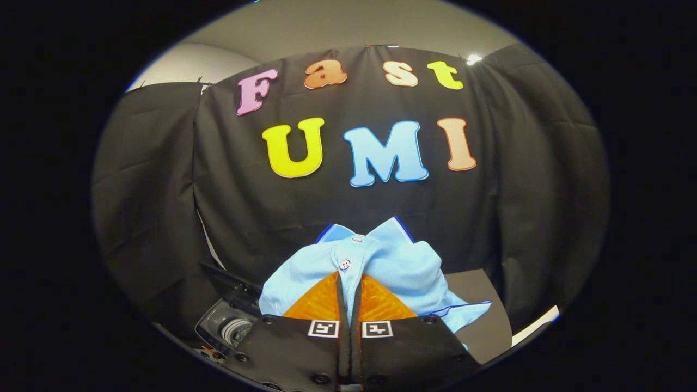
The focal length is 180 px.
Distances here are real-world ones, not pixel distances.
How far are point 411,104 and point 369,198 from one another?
57.4cm

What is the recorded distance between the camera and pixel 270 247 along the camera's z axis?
0.879 metres

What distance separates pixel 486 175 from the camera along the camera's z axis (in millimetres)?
716

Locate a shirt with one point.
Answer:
(392,267)

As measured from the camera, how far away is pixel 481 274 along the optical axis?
278mm

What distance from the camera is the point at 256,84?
68.6 cm

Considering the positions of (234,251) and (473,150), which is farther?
(234,251)

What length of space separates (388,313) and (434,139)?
33.49 inches

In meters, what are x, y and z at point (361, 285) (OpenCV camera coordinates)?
(0.006, 0.065, 0.111)

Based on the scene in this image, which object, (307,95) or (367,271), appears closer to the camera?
(367,271)

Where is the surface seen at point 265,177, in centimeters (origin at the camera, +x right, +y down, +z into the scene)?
(-44.7, -14.9, 82.4)

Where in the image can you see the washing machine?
[226,326]

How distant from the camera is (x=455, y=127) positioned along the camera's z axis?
69.6cm

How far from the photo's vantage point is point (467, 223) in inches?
31.01

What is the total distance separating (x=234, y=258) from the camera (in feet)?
2.678

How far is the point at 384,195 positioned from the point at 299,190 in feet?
1.351

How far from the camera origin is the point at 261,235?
34.03 inches

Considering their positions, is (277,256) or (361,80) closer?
(361,80)

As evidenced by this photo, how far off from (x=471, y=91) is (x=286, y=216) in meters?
1.300
